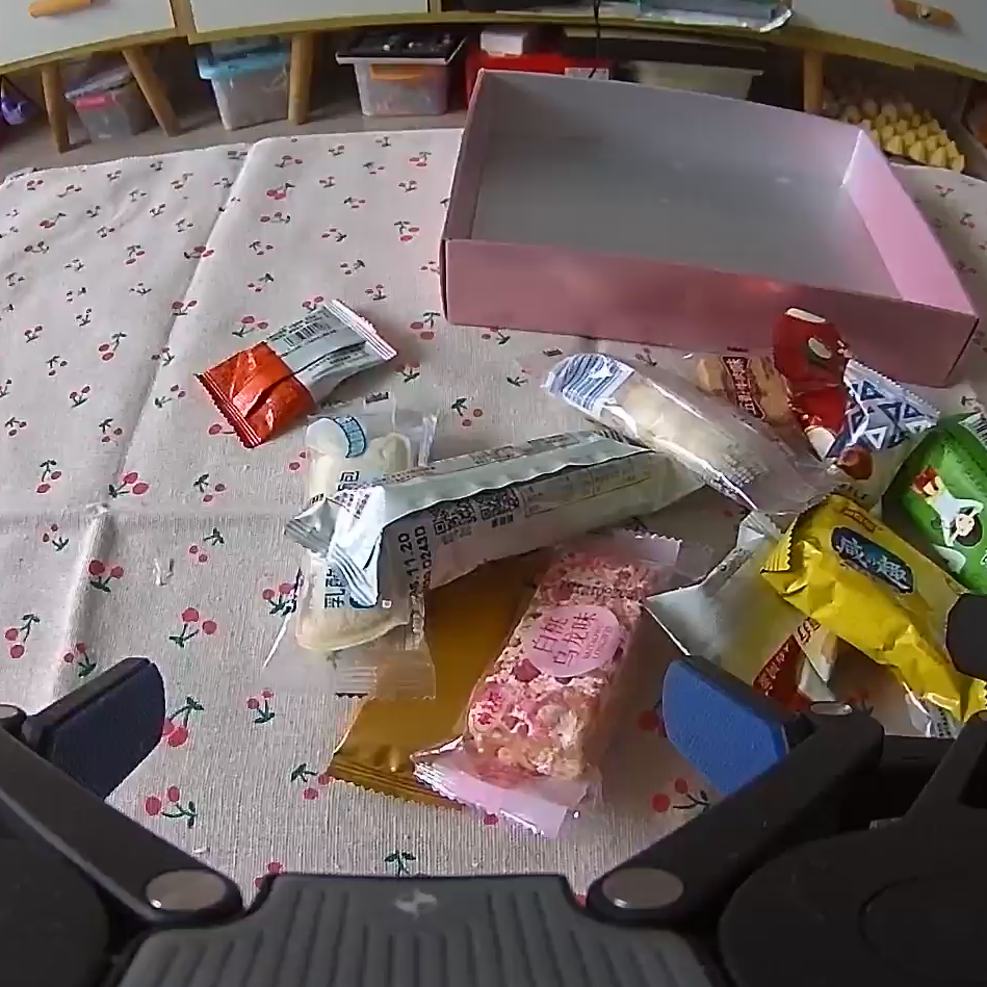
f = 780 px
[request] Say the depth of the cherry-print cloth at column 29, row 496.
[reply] 29.6 cm, roughly.
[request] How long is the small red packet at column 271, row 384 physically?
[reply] 7.4 cm, roughly.
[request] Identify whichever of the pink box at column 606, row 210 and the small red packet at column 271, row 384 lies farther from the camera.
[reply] Looks like the pink box.
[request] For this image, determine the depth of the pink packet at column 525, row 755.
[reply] The pink packet at column 525, row 755 sits about 19.2 cm away.
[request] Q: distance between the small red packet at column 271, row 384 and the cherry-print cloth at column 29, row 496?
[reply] Estimated: 11.3 cm.
